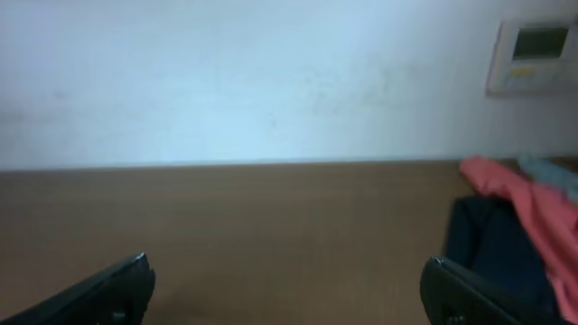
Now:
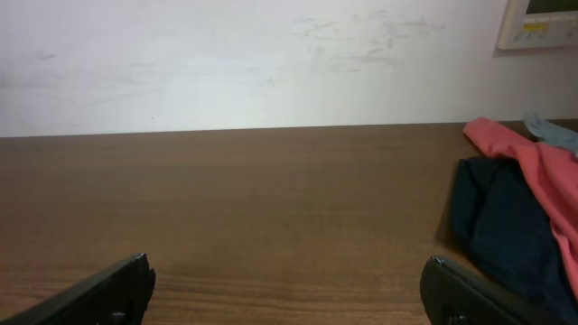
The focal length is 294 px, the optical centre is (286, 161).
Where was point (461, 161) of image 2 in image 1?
[457, 200]
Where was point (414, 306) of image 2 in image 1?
out of view
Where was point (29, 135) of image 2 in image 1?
[39, 168]
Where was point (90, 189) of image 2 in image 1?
[96, 223]
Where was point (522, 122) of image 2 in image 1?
[516, 160]
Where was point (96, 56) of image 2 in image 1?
[109, 94]
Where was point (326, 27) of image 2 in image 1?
[326, 70]
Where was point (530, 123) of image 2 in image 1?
[523, 162]
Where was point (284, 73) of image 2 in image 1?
[286, 112]
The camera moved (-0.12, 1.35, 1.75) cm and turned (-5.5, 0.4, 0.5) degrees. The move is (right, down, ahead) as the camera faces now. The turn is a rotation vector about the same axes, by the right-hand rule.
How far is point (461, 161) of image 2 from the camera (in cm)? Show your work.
Same point in image 1: (457, 200)
Lens distortion: small
Without the rotation = (457, 200) rotated by (5.5, -0.4, -0.5) degrees = (453, 170)
Disparity in y = 170 - 161 = 9 px, too small to triangulate
Depth ≈ 45.7 cm
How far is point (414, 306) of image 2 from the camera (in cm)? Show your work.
Same point in image 1: out of view, so can't triangulate
Depth ≈ 25.9 cm
